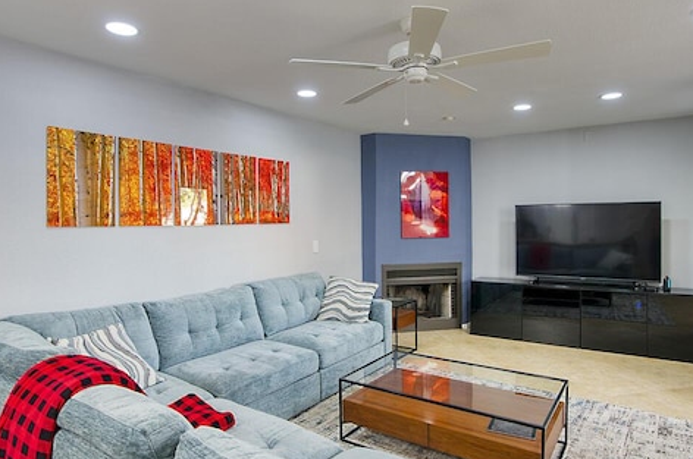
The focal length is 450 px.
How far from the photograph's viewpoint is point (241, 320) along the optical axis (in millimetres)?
3543

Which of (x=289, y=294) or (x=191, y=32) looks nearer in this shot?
(x=191, y=32)

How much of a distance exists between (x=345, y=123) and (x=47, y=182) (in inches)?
117

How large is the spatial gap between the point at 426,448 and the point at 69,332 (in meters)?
2.13

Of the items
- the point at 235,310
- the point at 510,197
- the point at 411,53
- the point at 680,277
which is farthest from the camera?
the point at 510,197

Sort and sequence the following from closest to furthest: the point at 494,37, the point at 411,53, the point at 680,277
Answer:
the point at 411,53 → the point at 494,37 → the point at 680,277

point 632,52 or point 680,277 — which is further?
point 680,277

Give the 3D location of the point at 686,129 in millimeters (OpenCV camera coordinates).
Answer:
(3591, -1055, 4662)

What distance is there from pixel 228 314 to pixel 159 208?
93 centimetres

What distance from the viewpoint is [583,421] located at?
3039 mm

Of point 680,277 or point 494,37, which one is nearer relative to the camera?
point 494,37

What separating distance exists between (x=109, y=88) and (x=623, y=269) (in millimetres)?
5022

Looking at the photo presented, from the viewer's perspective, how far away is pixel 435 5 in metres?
2.17

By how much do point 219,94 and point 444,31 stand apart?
6.81 ft

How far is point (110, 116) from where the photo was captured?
3080 millimetres

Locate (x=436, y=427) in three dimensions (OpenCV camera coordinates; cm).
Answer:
(49, 108, 246)

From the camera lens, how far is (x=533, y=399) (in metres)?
2.65

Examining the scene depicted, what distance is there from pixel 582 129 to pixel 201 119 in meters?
4.25

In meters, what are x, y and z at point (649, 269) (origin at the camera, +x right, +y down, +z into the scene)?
(3.14, 0.41, 4.61)

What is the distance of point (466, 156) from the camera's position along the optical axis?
5.83m

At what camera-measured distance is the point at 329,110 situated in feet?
14.3

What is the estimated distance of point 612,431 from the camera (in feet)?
9.50

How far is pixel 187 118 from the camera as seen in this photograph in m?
3.57
